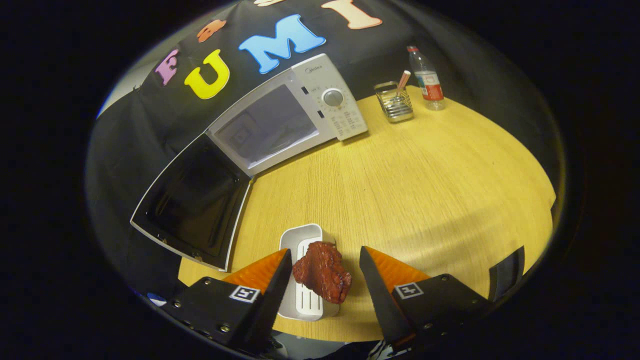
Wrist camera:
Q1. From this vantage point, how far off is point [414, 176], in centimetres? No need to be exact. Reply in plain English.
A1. From where the picture was taken, point [414, 176] is about 24cm away.

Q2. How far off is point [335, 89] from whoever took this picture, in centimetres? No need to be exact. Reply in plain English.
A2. In this image, the depth of point [335, 89] is roughly 28cm.

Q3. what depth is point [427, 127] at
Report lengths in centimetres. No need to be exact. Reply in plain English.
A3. In camera coordinates, point [427, 127] has a depth of 29cm.

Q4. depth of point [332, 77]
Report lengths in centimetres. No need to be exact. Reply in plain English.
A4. Point [332, 77] lies at roughly 25cm from the camera.

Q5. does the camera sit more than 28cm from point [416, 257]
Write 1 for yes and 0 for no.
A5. 0

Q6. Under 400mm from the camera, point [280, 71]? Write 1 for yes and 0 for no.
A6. 0

